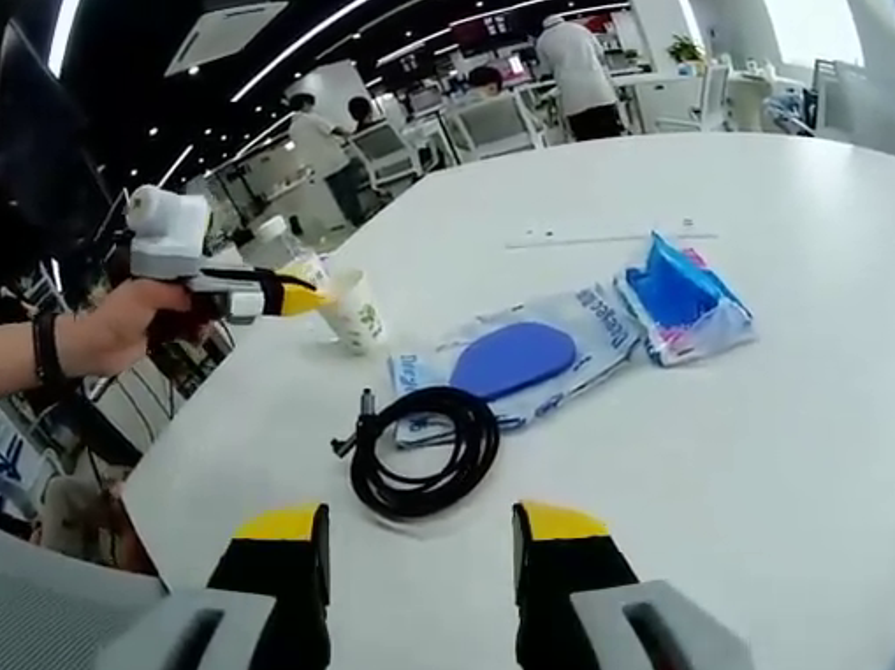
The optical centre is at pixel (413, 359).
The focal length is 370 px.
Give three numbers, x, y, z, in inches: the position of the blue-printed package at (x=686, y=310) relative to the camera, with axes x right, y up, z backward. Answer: (8.6, 1.2, -9.6)
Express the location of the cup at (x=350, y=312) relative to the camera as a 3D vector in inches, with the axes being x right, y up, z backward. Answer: (-2.9, 1.6, -15.6)
